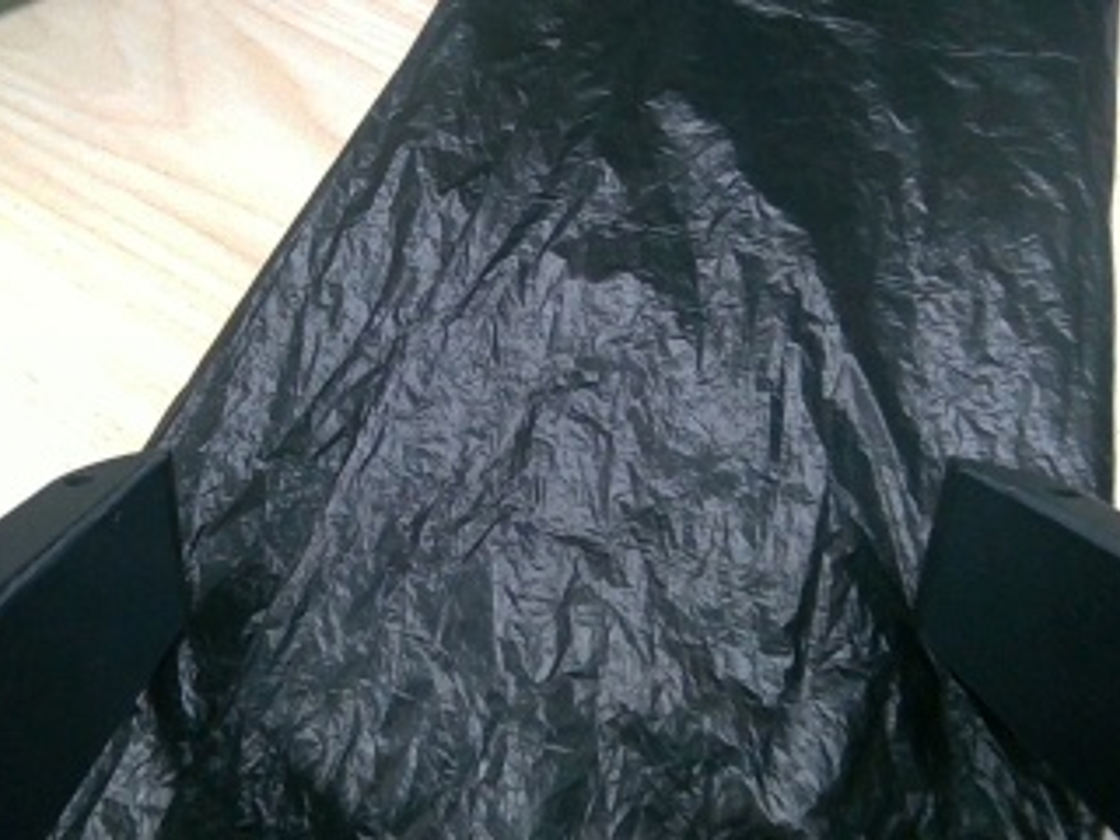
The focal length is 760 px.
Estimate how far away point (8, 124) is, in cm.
14.0
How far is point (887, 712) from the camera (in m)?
0.090
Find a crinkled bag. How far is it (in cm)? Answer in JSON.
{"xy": [642, 456], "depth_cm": 11.3}
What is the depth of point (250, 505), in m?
0.108
